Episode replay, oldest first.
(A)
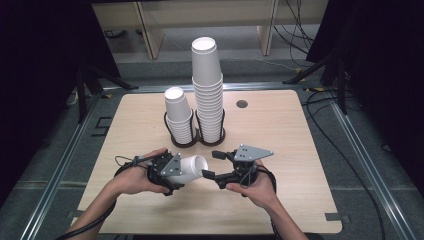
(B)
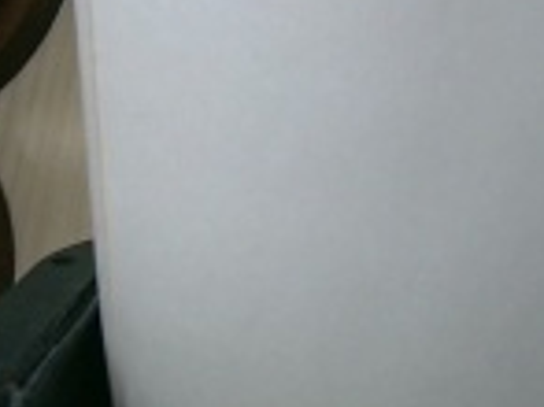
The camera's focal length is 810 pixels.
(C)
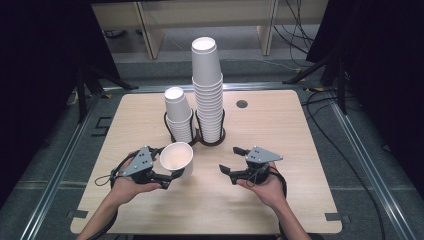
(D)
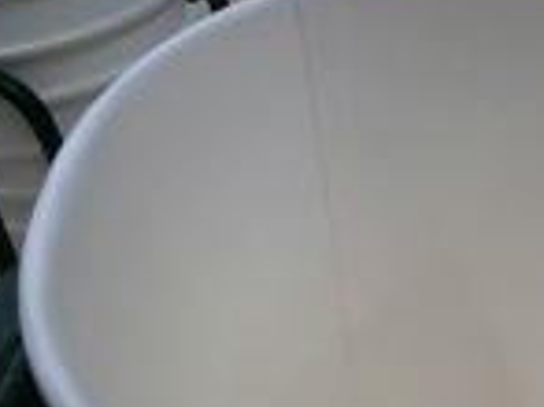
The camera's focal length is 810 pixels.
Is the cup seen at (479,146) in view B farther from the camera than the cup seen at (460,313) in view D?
No

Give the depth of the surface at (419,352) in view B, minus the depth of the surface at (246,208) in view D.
-1.6 inches

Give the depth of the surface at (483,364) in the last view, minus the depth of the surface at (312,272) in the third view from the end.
2.8 inches

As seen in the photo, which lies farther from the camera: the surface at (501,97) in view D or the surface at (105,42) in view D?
The surface at (105,42) in view D

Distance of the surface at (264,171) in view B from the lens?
2.4 inches

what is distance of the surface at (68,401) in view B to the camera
3.1 inches

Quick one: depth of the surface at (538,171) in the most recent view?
4.0 inches

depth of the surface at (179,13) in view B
2.4 inches

